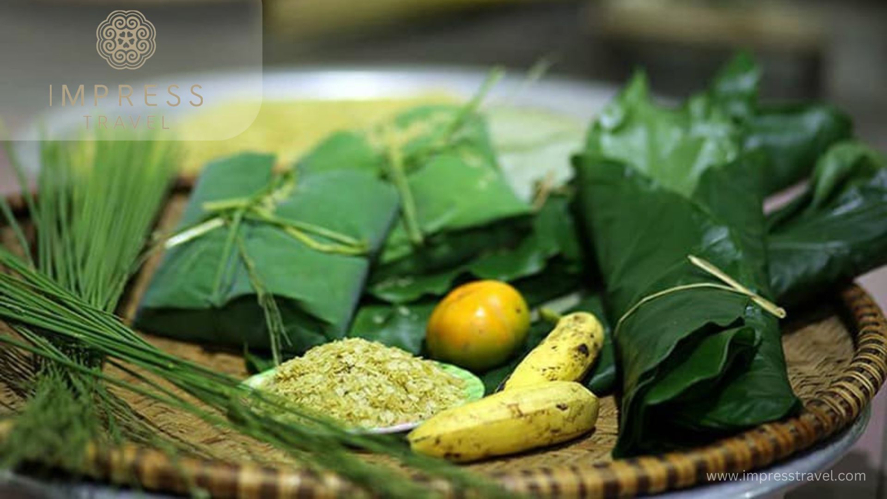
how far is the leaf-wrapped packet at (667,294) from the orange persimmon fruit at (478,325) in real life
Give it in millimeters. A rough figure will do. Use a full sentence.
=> A string stretched from the orange persimmon fruit at (478,325) to the leaf-wrapped packet at (667,294) would measure 120 mm.
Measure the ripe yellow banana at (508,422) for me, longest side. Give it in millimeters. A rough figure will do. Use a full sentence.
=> End to end, the ripe yellow banana at (508,422) spans about 105 mm.
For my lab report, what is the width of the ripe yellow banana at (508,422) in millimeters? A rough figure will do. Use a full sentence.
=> To fit around the ripe yellow banana at (508,422), the fingers should spread 34 mm.
